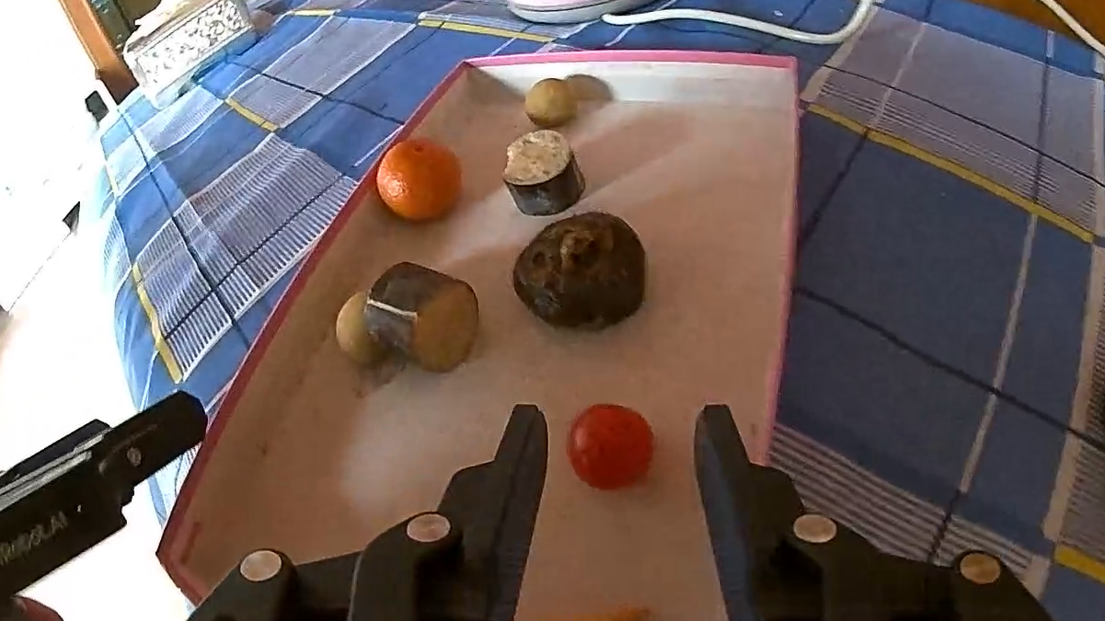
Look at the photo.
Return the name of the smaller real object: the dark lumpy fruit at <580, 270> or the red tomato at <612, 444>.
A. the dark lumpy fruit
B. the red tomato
B
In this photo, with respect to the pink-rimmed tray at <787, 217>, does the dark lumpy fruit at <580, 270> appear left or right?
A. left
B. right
A
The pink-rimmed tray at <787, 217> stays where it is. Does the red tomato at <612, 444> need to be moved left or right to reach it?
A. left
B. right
B
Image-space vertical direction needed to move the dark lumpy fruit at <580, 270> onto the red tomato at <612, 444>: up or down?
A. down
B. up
A
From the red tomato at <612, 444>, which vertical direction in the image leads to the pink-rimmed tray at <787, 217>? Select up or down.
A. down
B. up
B
